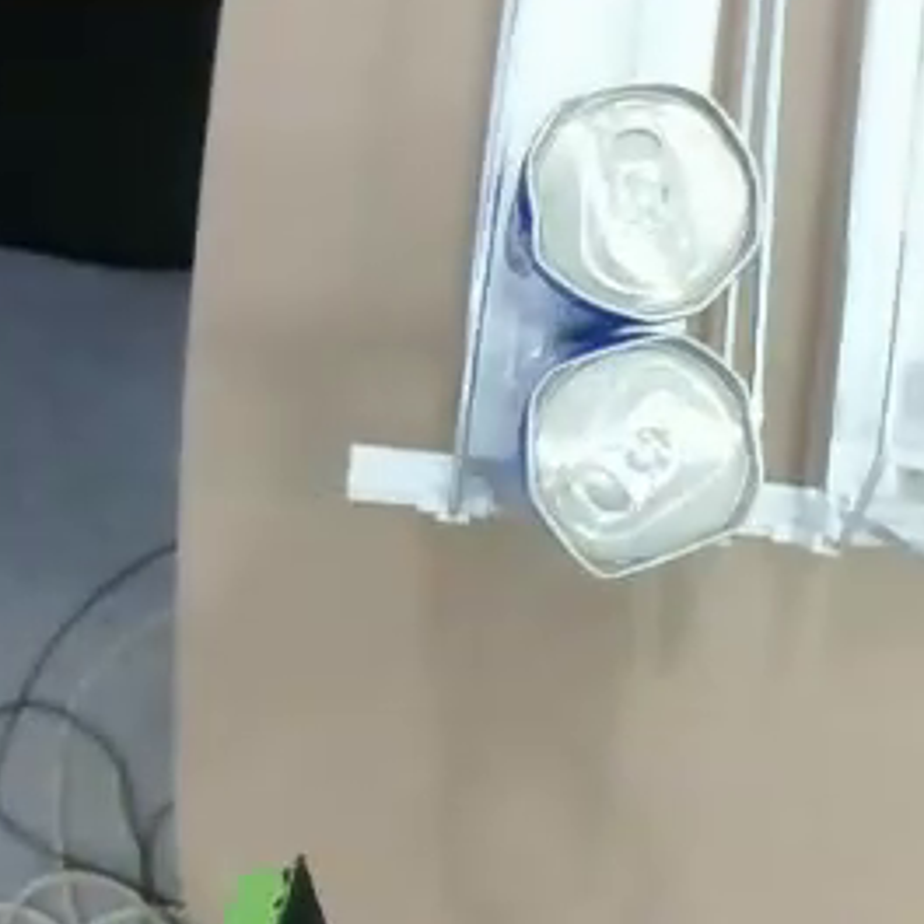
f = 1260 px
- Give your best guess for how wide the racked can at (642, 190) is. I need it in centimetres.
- 5.2 cm
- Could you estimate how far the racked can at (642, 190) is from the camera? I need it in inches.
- 10.1 in
